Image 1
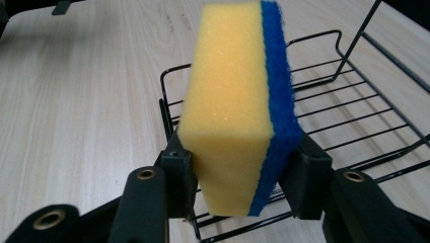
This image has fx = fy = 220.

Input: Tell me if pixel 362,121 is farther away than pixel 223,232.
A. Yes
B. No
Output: A
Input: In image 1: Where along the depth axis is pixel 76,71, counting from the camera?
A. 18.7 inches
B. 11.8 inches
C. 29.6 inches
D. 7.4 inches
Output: B
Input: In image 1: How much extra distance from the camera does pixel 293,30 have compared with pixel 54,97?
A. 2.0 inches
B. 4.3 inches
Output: A
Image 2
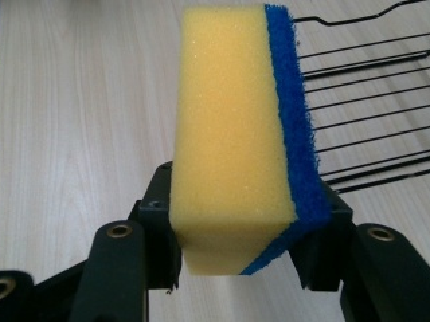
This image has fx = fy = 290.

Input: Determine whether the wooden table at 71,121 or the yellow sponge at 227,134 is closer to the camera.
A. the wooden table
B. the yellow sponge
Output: B
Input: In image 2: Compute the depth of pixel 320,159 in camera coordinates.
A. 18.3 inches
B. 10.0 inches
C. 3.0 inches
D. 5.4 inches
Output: B
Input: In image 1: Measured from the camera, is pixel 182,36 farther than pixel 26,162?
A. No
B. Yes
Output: B
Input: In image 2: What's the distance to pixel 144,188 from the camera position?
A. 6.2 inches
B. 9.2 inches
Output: B
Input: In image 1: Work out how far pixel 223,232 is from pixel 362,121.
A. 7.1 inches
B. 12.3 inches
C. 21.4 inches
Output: A
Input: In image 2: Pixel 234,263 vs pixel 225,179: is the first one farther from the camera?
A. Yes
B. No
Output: A
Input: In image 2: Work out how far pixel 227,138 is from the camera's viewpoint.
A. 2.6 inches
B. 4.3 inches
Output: A
